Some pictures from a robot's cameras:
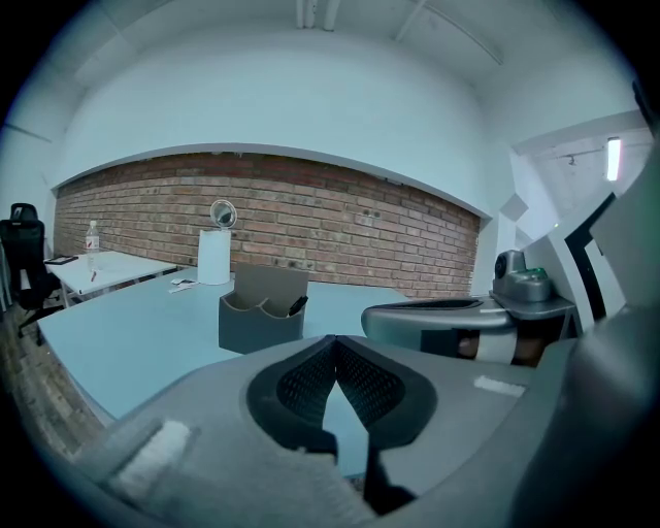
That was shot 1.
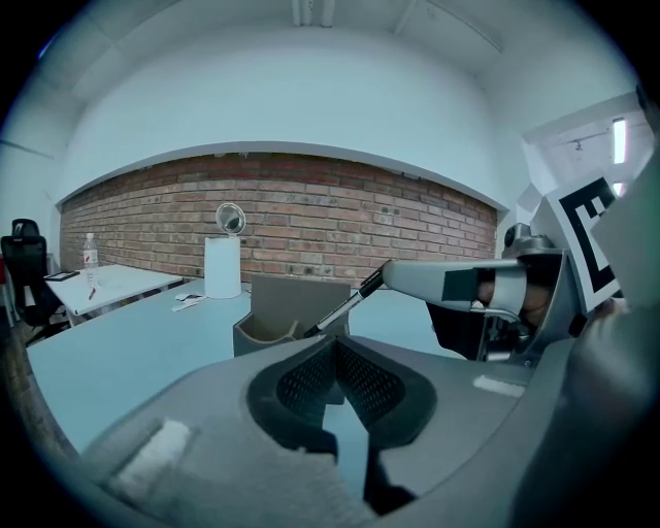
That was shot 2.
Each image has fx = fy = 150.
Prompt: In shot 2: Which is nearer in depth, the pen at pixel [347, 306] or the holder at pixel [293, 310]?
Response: the pen

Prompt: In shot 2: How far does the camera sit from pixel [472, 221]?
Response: around 34.0 inches

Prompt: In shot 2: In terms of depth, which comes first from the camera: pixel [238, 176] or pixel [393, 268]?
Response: pixel [393, 268]

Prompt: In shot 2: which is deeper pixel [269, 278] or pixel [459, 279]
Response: pixel [269, 278]

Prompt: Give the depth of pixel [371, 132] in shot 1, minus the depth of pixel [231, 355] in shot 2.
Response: 17.3 inches

